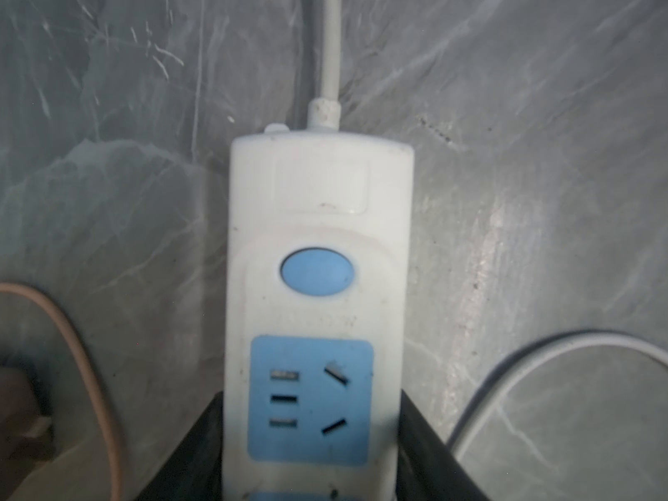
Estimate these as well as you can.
Compute the norm of the vector from the white power strip located at (x=318, y=260) to the marble tabletop located at (x=570, y=173).
10.1 centimeters.
Compute the norm of the vector from the spot at pixel (x=116, y=31) to the spot at pixel (x=513, y=473).
22.0 centimeters.
Compute the norm of the vector from the spot at pixel (x=493, y=474) to the spot at pixel (x=300, y=73).
15.9 centimeters.
Compute the norm of the vector from the spot at pixel (x=236, y=478) to the spot at pixel (x=540, y=458).
11.2 centimeters.
The white power strip located at (x=318, y=260) or the spot at pixel (x=540, y=458): which one is nearer the camera?
The white power strip located at (x=318, y=260).
Checking: how far is the marble tabletop located at (x=570, y=173) from my camera right now?
10.8 centimeters.
Checking: how far is the spot at pixel (x=300, y=73) from my camera right now?
10.4 centimeters.
What's the depth of the spot at pixel (x=236, y=478) in this frame?
6.8 centimeters.
